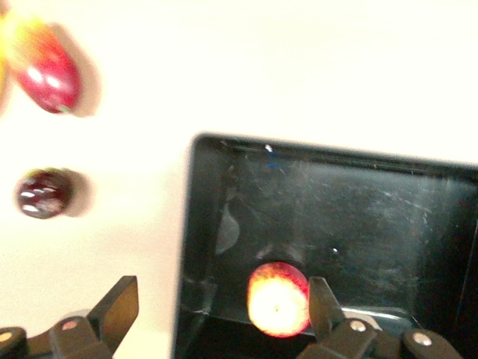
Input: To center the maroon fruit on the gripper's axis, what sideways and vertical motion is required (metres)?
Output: 0.222 m left, then 0.035 m up
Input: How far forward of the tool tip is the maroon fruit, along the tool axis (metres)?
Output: 0.175 m
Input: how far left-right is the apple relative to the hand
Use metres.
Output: 0.047 m right
